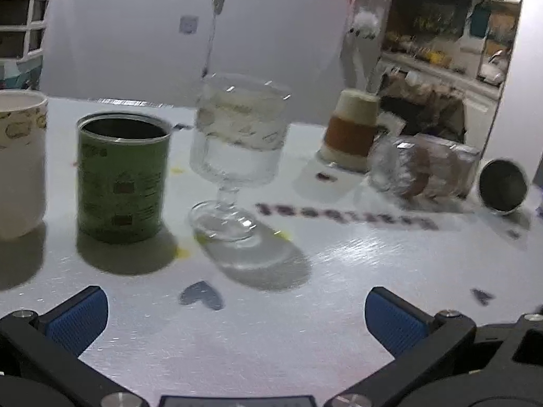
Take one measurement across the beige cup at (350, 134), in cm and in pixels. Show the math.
Real size ≈ 10.9 cm
Edge pixels: (341, 167), (362, 91)
Size in pixels = sqrt((362 - 341)^2 + (167 - 91)^2) = 79 px
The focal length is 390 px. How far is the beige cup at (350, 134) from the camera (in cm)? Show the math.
Distance = focal length * real size / size in pixels = 390 * 10.9 / 79 = 53.8 cm
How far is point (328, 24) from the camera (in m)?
1.174
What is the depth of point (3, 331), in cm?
7.7
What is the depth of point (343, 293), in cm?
27.7
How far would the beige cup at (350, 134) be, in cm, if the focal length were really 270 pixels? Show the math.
Distance = focal length * real size / size in pixels = 270 * 10.9 / 79 = 37.3 cm
